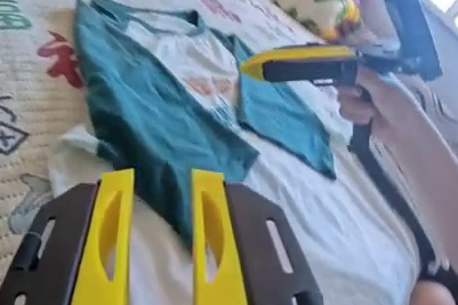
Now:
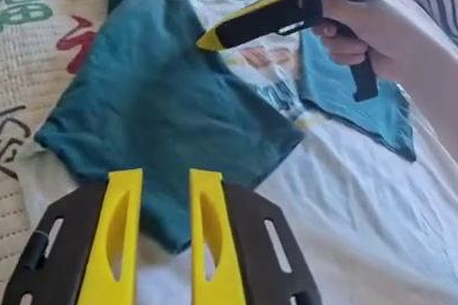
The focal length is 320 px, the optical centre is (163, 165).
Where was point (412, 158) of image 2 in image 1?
[333, 177]
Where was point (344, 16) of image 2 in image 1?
moved
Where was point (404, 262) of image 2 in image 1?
[331, 253]
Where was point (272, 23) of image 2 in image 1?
moved
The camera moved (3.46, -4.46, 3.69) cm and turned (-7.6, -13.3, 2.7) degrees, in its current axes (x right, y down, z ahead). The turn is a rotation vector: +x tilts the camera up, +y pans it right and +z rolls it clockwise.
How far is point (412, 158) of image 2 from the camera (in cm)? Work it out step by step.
In image 1: (333, 177)
Lens distortion: too large to triangulate
Estimated depth ≈ 35.0 cm
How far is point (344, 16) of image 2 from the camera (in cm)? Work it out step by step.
In image 1: it moved, so can't triangulate
Estimated depth ≈ 20.4 cm
